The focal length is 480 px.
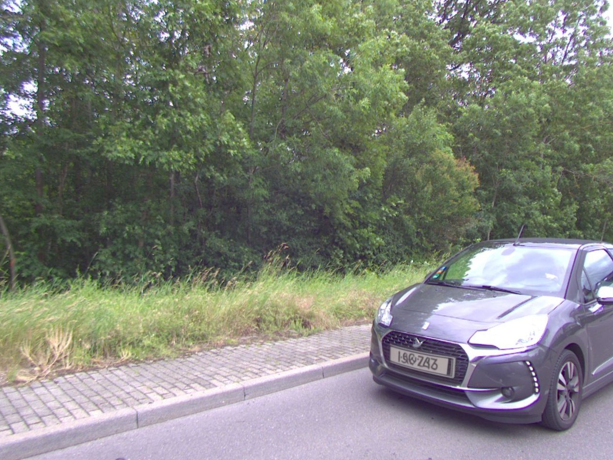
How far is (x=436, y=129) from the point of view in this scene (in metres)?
18.7

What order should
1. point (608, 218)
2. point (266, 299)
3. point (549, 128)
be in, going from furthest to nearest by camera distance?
point (608, 218)
point (549, 128)
point (266, 299)

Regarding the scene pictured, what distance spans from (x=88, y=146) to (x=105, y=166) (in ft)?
3.81

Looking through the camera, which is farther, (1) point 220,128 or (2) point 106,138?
(1) point 220,128

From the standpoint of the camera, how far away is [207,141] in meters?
10.2

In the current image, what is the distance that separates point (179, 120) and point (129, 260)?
12.7 feet

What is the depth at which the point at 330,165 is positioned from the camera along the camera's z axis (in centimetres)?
1254

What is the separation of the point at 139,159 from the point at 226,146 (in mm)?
1914

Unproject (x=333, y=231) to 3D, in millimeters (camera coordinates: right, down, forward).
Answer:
(841, 50, 15061)

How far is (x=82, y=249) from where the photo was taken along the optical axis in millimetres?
13558

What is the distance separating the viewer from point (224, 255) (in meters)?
13.0

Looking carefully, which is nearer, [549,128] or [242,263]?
[242,263]

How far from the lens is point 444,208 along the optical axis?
54.3 feet

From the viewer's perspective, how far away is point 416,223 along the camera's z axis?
16.9 meters

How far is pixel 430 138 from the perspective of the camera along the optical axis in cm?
1861

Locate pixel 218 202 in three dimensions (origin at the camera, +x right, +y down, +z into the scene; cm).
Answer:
(-257, -77, 1372)

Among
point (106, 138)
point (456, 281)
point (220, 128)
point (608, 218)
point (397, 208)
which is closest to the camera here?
point (456, 281)

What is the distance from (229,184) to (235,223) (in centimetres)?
150

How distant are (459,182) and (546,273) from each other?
11.5 m

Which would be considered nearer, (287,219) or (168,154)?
(168,154)

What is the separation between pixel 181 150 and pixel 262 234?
5043 mm

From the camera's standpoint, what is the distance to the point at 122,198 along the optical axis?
12.9m

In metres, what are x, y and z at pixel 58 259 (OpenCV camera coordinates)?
(-6.29, 0.71, 11.86)
